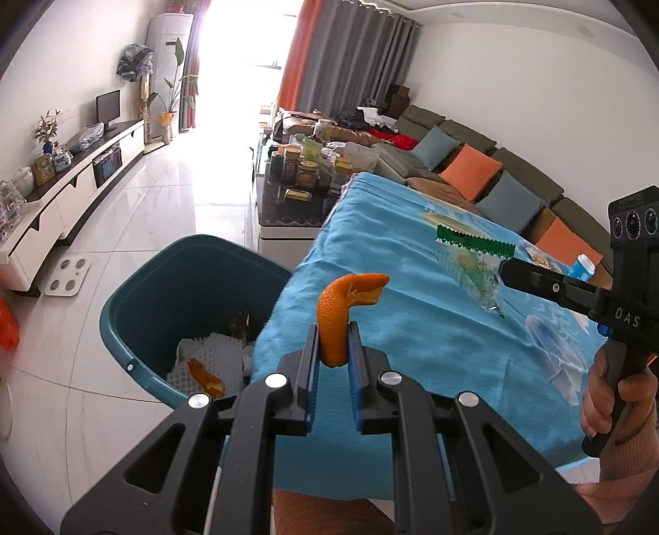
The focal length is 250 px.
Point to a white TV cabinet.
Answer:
(74, 193)

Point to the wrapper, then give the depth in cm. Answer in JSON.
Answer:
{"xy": [473, 251], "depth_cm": 15.7}

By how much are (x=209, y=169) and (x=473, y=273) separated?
218.4 cm

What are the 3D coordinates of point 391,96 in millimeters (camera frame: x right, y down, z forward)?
(807, -2241, 2736)

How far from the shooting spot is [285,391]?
76 mm

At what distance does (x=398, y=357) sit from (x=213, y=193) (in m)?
1.745

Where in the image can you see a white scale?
(68,276)

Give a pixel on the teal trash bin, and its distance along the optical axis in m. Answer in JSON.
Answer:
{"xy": [135, 304], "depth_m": 0.197}

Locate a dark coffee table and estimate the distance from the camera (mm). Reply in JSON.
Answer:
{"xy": [288, 205], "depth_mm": 886}

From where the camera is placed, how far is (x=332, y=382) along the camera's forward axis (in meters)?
0.135

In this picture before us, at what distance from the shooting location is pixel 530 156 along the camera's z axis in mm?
1391

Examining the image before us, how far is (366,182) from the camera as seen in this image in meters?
0.387

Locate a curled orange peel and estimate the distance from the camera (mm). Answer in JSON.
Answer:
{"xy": [343, 304], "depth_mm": 115}

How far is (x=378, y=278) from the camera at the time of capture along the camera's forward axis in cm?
13.4

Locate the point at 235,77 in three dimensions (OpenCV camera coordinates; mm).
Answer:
(-1275, -2543, 2529)

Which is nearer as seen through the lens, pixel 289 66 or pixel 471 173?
pixel 471 173

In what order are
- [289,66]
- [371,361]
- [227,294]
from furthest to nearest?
[289,66] > [227,294] > [371,361]

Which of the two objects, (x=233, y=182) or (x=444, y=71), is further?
(x=444, y=71)

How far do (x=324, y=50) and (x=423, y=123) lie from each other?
1.616 metres

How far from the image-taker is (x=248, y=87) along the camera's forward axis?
2693mm

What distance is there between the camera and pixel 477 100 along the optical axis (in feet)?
5.832

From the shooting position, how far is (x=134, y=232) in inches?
42.89

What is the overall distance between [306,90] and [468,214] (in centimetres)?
320.9
